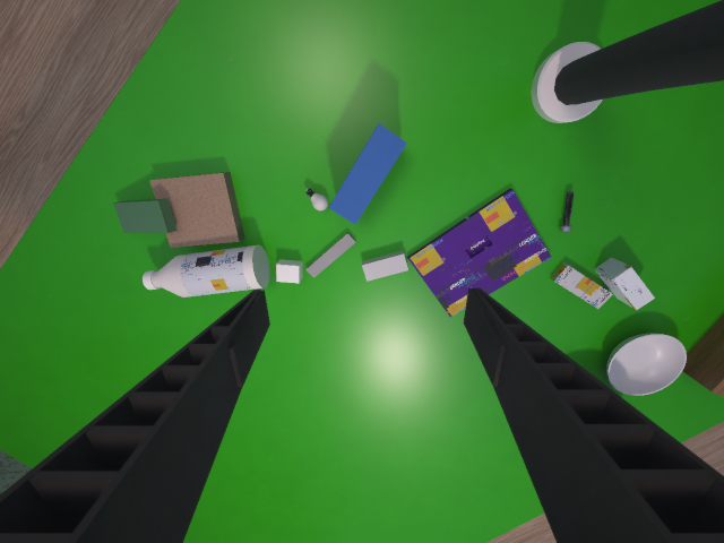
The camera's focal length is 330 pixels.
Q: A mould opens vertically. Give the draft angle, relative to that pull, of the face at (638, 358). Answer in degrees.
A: 90°.
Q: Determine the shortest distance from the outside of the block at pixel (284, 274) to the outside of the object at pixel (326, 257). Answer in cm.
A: 0.7 cm.
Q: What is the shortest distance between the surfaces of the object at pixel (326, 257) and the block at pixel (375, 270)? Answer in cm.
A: 3.2 cm.
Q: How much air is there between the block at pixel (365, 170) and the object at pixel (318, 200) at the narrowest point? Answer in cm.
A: 1.1 cm.
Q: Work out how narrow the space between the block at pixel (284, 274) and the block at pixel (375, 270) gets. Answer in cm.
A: 9.7 cm.
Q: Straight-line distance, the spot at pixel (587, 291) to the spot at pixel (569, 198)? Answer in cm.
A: 15.5 cm.
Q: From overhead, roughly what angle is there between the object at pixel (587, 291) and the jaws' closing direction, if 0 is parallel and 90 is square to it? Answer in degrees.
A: 32°.
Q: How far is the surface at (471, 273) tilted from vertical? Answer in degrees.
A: 90°.
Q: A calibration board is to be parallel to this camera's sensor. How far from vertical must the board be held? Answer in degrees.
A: 70°.
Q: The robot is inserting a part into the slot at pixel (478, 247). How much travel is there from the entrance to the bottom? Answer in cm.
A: 0.9 cm.
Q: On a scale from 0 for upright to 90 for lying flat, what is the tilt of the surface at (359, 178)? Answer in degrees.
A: 90°.
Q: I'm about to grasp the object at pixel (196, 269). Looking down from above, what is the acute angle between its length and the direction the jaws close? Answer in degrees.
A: 7°.
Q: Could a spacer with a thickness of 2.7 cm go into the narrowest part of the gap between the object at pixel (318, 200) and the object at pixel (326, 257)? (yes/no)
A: Yes.
